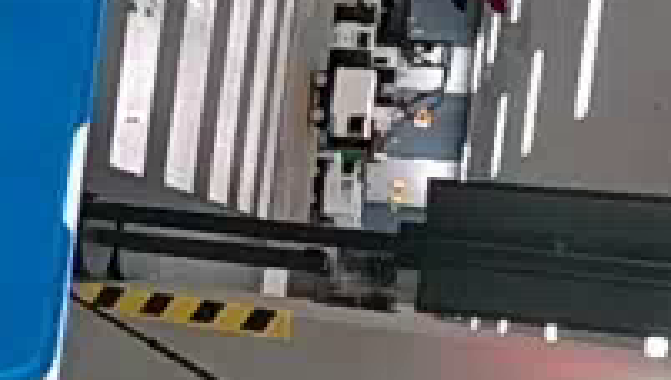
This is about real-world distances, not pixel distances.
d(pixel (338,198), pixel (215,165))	4.35 m
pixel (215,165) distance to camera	4.50 m
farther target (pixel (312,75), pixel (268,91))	Pixel (312,75)
